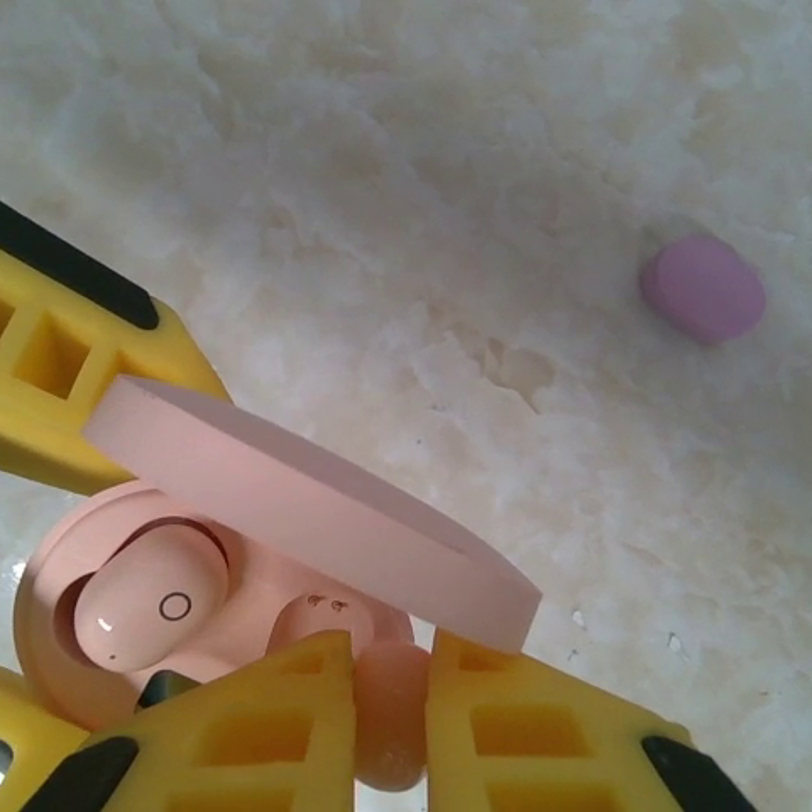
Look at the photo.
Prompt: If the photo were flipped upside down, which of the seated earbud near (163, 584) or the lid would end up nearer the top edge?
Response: The seated earbud.

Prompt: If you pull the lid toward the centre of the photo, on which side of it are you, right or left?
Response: Right.

